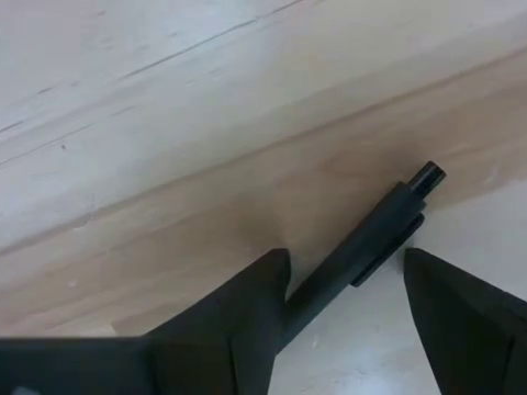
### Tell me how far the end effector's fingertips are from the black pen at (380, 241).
approximately 1.5cm

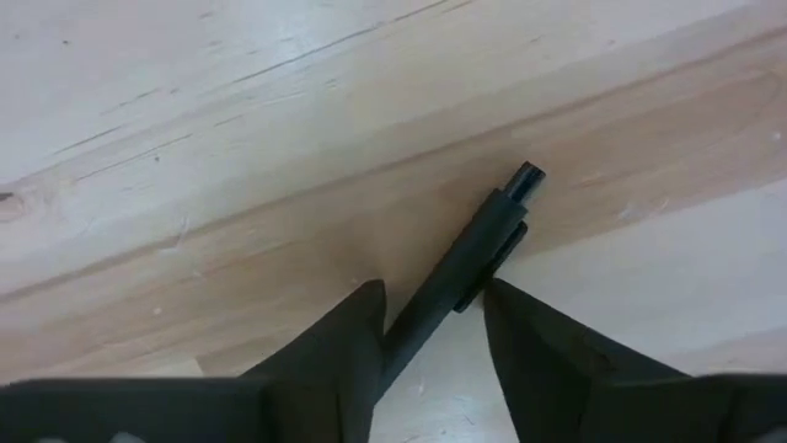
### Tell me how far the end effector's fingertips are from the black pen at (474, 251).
approximately 1.8cm

